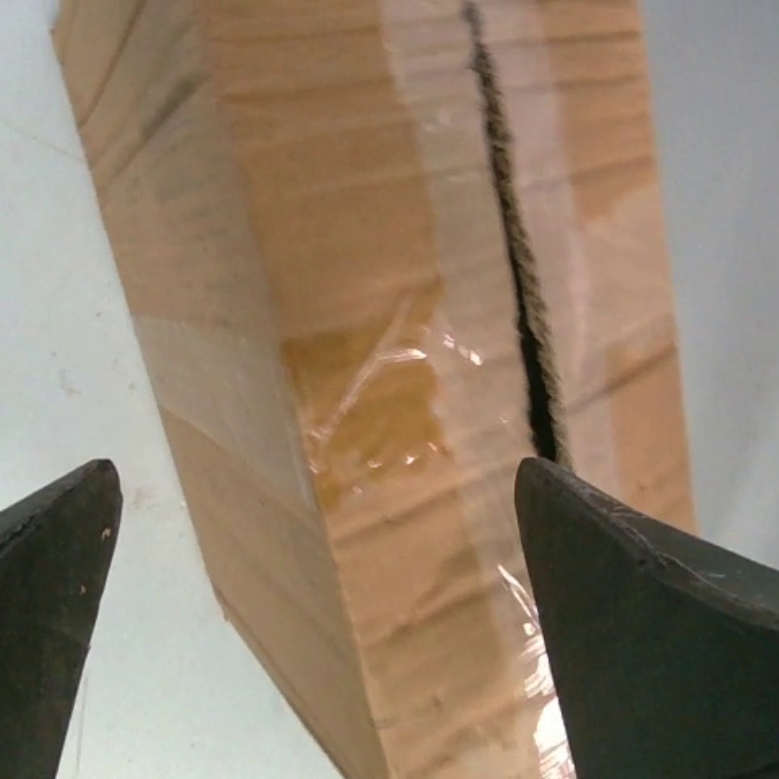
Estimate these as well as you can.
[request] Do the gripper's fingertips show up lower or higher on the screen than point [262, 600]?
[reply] Higher.
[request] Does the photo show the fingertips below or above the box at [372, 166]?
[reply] Below.
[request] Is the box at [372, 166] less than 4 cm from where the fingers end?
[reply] No.
